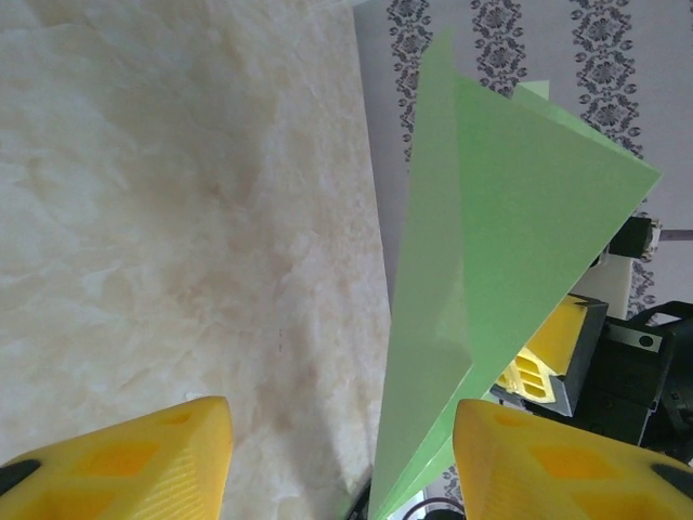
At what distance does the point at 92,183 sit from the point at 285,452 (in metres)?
0.28

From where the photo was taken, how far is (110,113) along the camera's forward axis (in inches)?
9.95

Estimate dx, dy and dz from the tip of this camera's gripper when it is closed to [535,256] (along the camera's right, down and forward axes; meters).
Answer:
(0.061, -0.037, 0.040)

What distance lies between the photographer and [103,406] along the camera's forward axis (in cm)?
23.1

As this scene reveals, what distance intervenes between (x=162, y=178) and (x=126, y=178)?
0.098 feet

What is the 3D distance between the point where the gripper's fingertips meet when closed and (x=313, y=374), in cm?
36.1

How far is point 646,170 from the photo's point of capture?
127mm

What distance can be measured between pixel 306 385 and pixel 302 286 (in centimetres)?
10.0

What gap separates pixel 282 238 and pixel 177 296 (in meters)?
0.15

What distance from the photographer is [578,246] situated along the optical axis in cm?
13.3

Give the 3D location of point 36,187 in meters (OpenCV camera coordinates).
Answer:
(-0.151, -0.038, 0.210)

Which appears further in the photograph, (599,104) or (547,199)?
(599,104)

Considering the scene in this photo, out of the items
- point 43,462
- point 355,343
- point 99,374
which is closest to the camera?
point 43,462

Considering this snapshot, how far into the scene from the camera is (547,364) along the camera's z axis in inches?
7.18

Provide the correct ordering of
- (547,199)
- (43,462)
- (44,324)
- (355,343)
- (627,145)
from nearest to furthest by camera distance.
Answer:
1. (43,462)
2. (547,199)
3. (44,324)
4. (355,343)
5. (627,145)

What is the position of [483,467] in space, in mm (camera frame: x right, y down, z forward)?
(26, 37, 77)

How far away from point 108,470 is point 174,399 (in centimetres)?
22.2

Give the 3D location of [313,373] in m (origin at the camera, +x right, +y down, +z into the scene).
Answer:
(-0.027, 0.114, 0.445)

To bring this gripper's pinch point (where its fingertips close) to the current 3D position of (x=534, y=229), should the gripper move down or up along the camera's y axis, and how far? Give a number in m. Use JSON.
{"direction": "up", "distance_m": 0.045}

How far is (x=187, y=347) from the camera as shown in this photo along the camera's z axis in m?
0.29

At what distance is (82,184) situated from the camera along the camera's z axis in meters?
0.23

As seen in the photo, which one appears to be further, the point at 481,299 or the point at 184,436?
the point at 481,299

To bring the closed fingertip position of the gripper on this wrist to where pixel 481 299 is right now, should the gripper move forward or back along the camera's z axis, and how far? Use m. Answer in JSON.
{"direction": "forward", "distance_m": 0.044}

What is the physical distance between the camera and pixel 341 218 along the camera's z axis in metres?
0.55

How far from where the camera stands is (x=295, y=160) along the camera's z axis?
453 mm

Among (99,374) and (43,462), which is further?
(99,374)

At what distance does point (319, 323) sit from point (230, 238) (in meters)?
0.17
